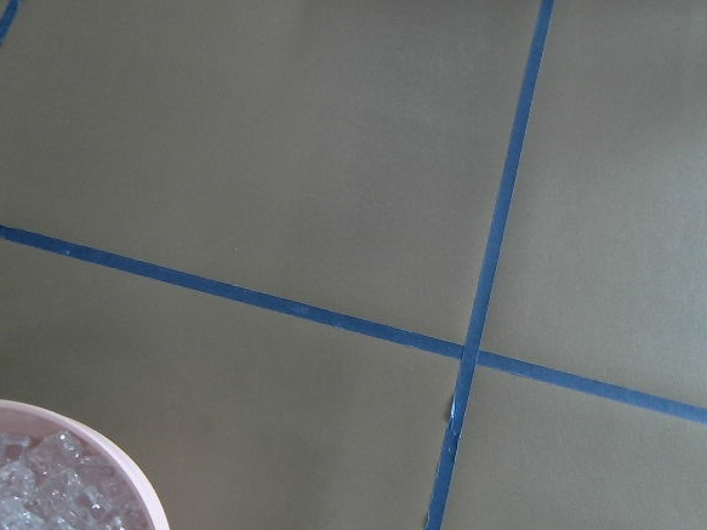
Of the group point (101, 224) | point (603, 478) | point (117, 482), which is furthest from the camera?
point (101, 224)

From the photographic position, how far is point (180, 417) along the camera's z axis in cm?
37.3

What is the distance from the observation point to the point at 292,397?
0.38 meters

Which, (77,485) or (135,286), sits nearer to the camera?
(77,485)

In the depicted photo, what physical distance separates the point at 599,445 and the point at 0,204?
1.468 feet

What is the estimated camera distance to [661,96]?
0.43 meters

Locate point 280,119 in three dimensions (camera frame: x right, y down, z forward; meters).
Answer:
(-0.054, -0.109, 0.419)

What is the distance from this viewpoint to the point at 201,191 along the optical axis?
40.6 cm

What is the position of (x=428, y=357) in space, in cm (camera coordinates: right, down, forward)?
(5.2, 6.3, 38.5)

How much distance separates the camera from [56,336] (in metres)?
0.38

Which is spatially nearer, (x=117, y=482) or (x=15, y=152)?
(x=117, y=482)

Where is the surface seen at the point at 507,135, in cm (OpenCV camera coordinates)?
(11.6, -9.8, 42.1)

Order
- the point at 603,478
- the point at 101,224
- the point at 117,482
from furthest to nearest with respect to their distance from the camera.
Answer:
the point at 101,224 > the point at 603,478 > the point at 117,482

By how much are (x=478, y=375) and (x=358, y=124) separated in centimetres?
20.2

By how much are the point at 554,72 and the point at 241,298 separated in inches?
11.61

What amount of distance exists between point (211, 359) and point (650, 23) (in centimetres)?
42.8

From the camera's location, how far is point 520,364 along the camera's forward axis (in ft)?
1.26

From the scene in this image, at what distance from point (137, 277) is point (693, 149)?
42.1 cm

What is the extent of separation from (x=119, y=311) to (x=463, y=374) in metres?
0.24

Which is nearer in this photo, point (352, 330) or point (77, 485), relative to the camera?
point (77, 485)

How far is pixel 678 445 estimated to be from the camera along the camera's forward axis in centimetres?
37.7

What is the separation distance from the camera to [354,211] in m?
0.41

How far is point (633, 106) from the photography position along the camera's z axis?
428 millimetres
